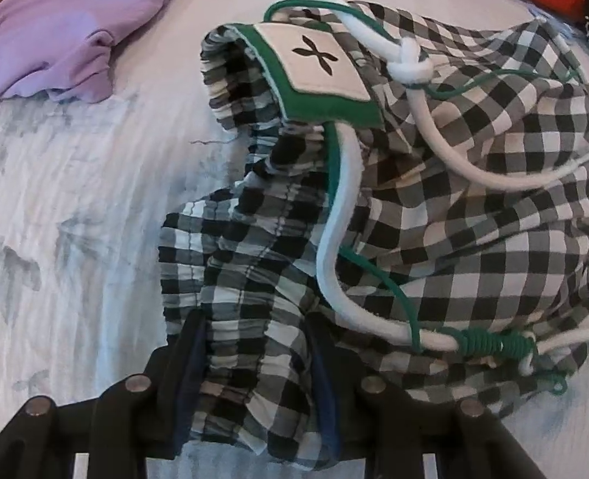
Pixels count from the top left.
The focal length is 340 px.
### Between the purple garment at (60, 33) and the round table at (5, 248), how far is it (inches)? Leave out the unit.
6.0

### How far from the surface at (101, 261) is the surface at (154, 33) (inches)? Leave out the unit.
6.7

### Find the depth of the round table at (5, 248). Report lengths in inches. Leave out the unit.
5.3

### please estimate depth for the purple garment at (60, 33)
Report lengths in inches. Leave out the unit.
6.3

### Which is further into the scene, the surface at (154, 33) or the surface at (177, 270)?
surface at (154, 33)

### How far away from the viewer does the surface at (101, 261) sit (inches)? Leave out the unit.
5.4

